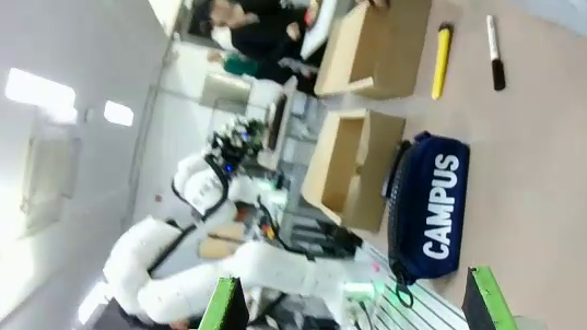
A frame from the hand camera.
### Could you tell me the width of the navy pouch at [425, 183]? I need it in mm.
107 millimetres

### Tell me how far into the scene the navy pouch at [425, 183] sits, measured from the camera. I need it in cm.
55.7 centimetres

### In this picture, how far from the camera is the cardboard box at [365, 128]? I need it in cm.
77.8 centimetres

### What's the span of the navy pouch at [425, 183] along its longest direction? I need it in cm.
20.3 centimetres

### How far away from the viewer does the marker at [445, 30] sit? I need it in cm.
67.0 centimetres

